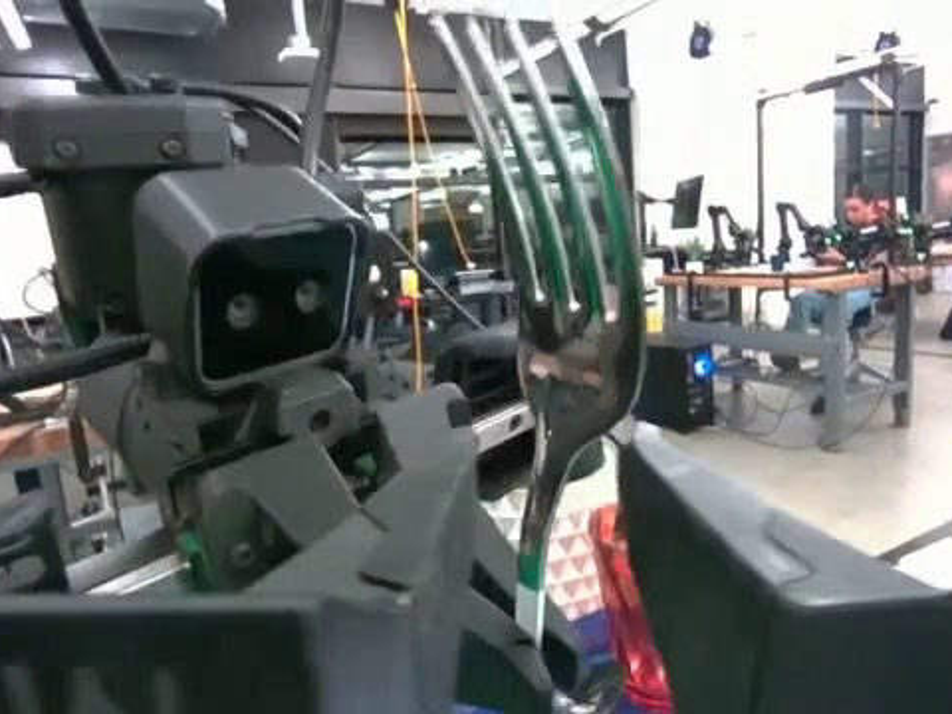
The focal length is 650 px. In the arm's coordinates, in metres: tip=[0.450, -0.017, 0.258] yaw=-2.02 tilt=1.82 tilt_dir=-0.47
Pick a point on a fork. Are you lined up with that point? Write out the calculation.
Fork: pixel (554, 298)
Going straight down, the gripper lands at: (564, 461)
Offset right in the image: about -0.001 m
Offset up in the image: about -0.006 m (as if seen from straight overhead; perspective puts the point's pixel above the landing spot)
Image right, in the arm's axes = (cos(yaw), sin(yaw)) = (cos(-2.02), sin(-2.02)) = (-0.434, -0.901)
Image up, in the arm's axes = (-sin(yaw), cos(yaw)) = (0.901, -0.434)
Move = offset right * image right + offset up * image up = -0.001 * (-0.434, -0.901) + (-0.006) * (0.901, -0.434) = (-0.005, 0.004) m
New position = tip + move = (0.450, -0.017) + (-0.005, 0.004) = (0.445, -0.013) m
Length of the move = sqrt((-0.005)^2 + 0.004^2) = 0.006 m
Lined up (within 0.02 m)? 0.006 < 0.02, so yes
